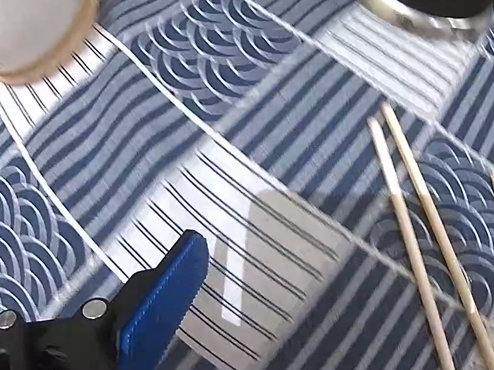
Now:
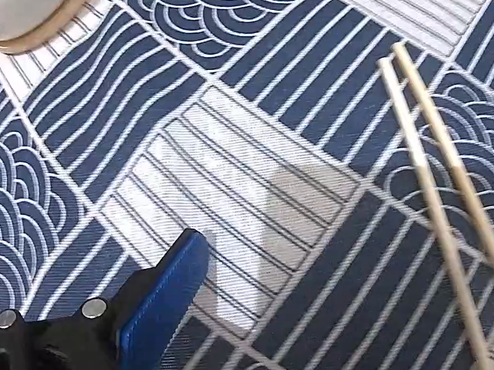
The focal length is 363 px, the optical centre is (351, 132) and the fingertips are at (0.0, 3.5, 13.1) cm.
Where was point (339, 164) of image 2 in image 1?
[329, 219]
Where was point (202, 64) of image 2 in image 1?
[200, 115]
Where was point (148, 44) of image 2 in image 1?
[148, 90]
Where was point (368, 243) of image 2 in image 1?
[358, 293]
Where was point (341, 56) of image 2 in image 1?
[331, 113]
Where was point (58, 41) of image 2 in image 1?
[58, 78]
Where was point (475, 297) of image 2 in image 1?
[449, 338]
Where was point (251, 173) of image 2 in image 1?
[249, 225]
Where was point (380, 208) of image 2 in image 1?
[366, 260]
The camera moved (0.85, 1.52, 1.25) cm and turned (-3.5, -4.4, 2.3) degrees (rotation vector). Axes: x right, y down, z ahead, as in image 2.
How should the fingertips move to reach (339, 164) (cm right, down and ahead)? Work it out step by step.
Same point in image 1: (329, 219)
Lens distortion: too large to triangulate
Depth ≈ 13.6 cm
Right of the camera = (x - centre x) · depth / focal length = (339 - 351) · 13.6 / 363 = -0.4 cm
Down from the camera = (y - centre y) · depth / focal length = (164 - 132) · 13.6 / 363 = 1.2 cm
From the fingertips = (right, down, depth) - fingertips = (-0.4, 1.2, 13.6) - (0.0, 3.5, 13.1) = (-0.4, -2.3, 0.5) cm
Is that point where the fingertips would close? no
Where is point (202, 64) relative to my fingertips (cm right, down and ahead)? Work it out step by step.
Same point in image 1: (200, 115)
Lens distortion: too large to triangulate
Depth ≈ 14.4 cm
Right of the camera ≈ -6.4 cm
Down from the camera ≈ -2.9 cm
From the fingertips = (right, down, depth) - fingertips = (-6.4, -2.9, 14.4) - (0.0, 3.5, 13.1) = (-6.4, -6.4, 1.3) cm
Is that point where the fingertips would close? no
